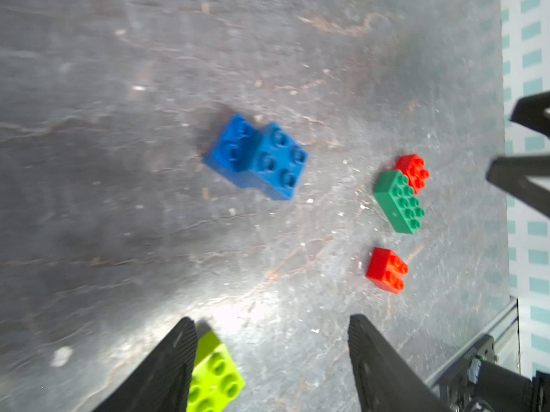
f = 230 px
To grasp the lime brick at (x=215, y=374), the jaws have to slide left.
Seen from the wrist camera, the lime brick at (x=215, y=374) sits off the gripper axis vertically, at 5.0 cm down.
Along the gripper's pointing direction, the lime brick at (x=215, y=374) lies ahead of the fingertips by 1.1 cm.
